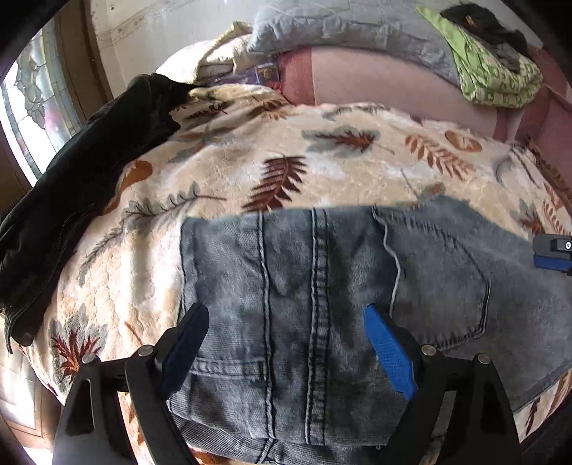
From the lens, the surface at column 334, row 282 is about 0.133 meters away.
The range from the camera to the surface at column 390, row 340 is 0.077 meters.
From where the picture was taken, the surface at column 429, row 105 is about 0.423 meters away.
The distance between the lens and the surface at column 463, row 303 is 0.131 meters.
